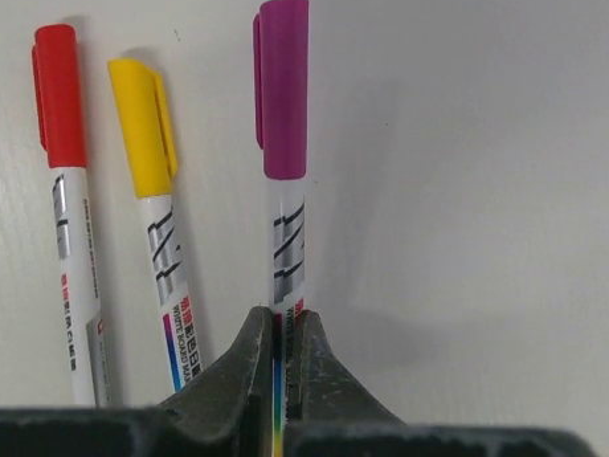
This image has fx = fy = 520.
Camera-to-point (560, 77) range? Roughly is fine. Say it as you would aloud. seventeen centimetres
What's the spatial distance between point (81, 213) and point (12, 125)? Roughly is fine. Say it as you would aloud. four centimetres
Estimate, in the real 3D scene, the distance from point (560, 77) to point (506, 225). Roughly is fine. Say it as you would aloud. five centimetres
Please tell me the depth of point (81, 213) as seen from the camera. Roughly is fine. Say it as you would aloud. sixteen centimetres
